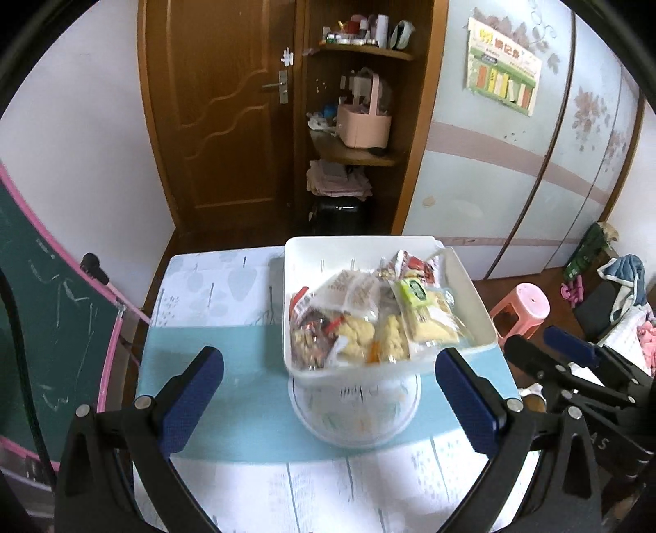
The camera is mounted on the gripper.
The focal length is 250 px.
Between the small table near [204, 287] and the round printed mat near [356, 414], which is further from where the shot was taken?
I'd go with the small table.

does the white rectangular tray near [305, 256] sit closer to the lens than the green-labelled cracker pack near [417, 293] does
No

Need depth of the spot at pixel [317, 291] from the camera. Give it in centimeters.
Depth: 45.3 cm.

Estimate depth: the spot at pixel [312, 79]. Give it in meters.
That's 0.980 m.

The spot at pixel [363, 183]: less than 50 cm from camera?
No

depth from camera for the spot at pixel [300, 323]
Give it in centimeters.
I'd say 38.9 cm.

